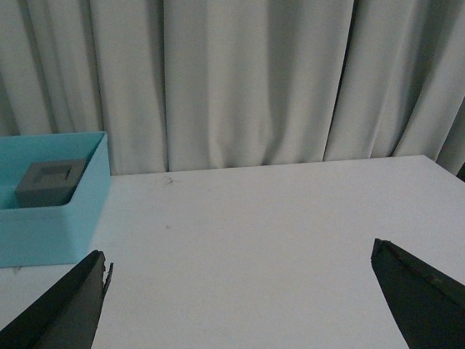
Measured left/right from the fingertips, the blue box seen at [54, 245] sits 200 mm to the left.
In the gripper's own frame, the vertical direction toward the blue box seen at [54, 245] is down.
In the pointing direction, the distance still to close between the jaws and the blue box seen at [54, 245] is 258 mm.
